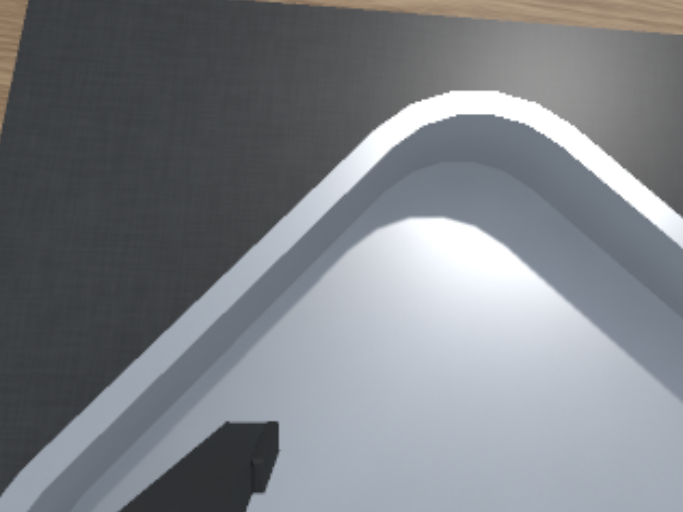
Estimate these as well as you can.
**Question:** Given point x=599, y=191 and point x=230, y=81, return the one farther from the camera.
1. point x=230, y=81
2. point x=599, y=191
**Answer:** 1

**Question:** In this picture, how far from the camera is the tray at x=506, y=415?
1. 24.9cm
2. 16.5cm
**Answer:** 1

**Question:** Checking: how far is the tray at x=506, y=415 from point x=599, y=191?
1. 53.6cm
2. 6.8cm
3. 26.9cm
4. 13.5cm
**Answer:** 2

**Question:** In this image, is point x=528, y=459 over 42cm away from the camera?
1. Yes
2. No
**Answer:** 2

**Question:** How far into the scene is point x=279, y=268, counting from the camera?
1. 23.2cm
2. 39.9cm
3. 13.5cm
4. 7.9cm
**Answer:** 1

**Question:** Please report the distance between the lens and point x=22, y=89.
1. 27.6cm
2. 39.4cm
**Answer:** 1

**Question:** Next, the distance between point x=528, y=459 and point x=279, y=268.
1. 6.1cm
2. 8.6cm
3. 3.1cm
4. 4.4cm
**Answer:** 2

